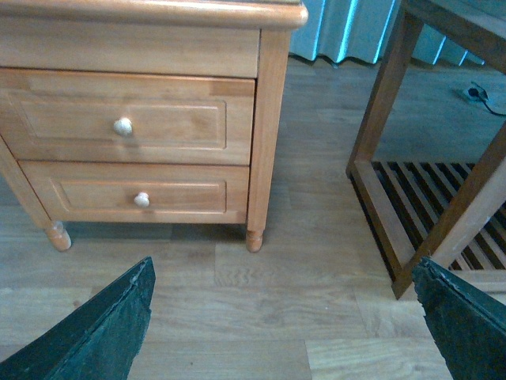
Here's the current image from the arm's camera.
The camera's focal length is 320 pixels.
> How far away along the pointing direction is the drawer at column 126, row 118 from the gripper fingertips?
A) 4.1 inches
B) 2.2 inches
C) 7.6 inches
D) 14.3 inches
D) 14.3 inches
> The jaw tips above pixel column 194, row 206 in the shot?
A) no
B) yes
A) no
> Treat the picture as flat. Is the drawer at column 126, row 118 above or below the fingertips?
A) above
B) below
A) above
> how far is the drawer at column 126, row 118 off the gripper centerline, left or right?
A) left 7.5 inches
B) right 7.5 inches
A) left 7.5 inches
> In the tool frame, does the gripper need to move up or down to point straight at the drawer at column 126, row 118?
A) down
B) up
A) down
